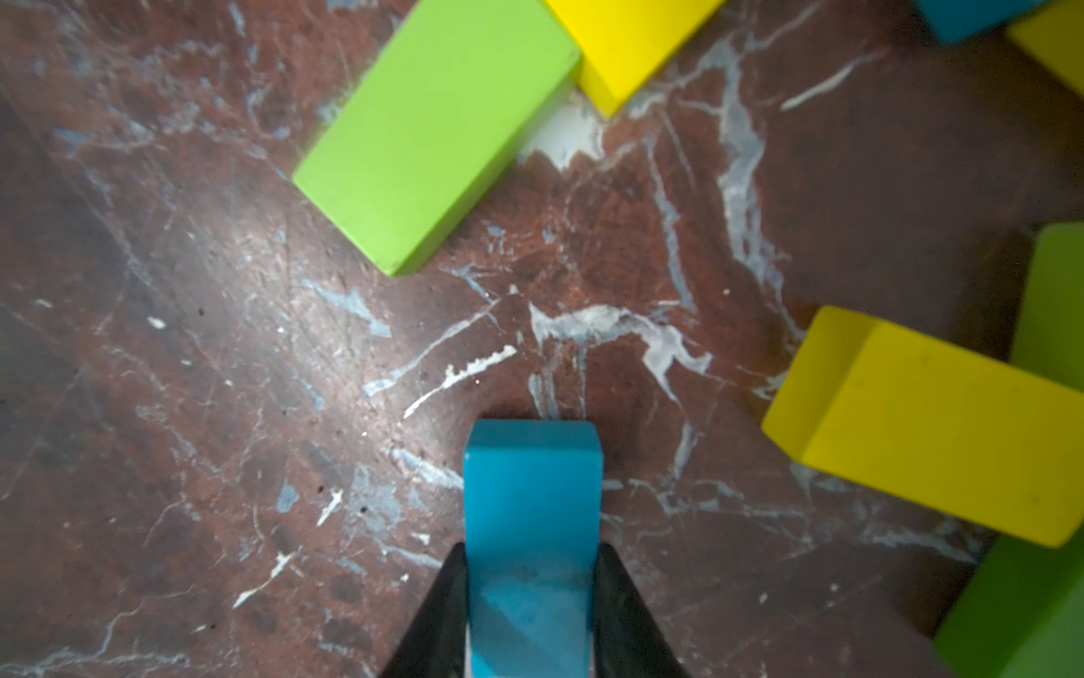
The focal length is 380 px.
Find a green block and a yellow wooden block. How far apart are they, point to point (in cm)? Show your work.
Green block: at (472, 72), depth ≈ 6.5 cm
Yellow wooden block: at (894, 411), depth ≈ 7.4 cm
Difference in the image plane ≈ 9.8 cm
Depth difference = 7.4 − 6.5 = 0.9 cm
Straight-line distance = √(difference in the image plane² + depth difference²) = √(9.8² + 0.9²) = 9.8 cm
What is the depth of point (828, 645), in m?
0.108
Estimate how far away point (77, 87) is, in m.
0.078
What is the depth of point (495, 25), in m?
0.063
